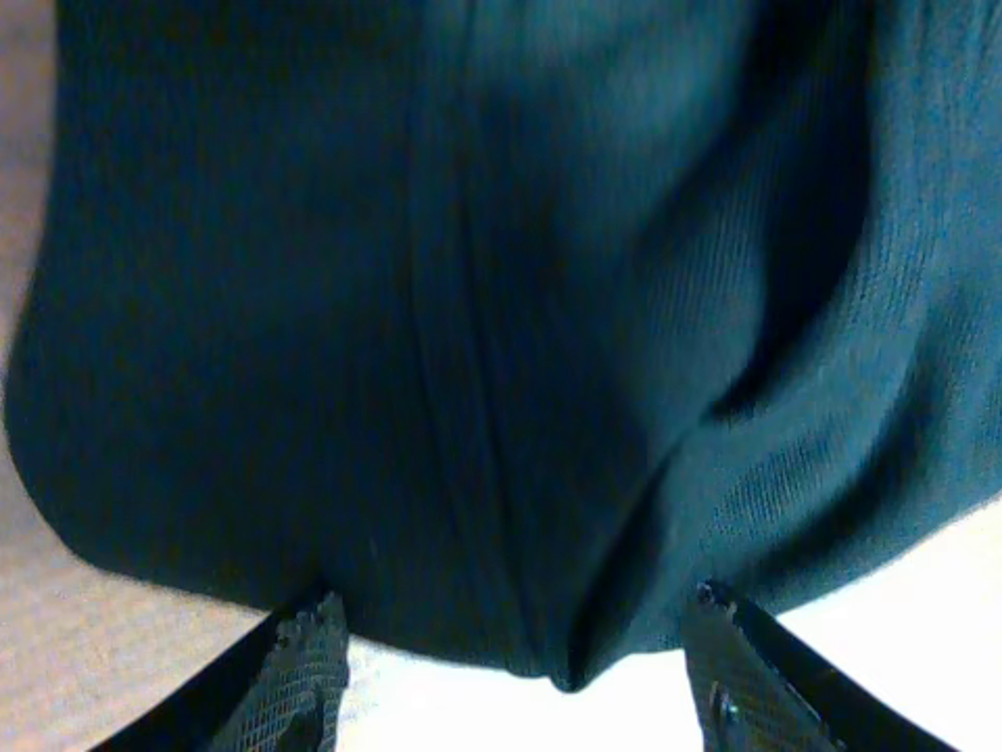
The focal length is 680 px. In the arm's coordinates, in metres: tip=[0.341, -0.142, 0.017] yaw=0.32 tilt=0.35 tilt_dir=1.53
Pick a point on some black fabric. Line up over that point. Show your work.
Black fabric: at (570, 306)
Going straight down, the gripper lands at: (496, 554)
Error right in the picture ≈ 0.012 m
Error up in the picture ≈ 0.042 m
Picture right, in the arm's axes = (cos(yaw), sin(yaw)) = (cos(0.32), sin(0.32)) = (0.949, 0.315)
Picture up, in the arm's axes = (-sin(yaw), cos(yaw)) = (-0.315, 0.949)
Move = error right × picture right + error up × picture up = 0.012 × (0.949, 0.315) + 0.042 × (-0.315, 0.949) = (-0.002, 0.044) m
Target = tip + move = (0.341, -0.142) + (-0.002, 0.044) = (0.339, -0.098) m
Length of the move = √((-0.002)² + 0.044²) = 0.044 m
Lined up before the move (within 0.02 m)? 0.044 ≥ 0.02, so no
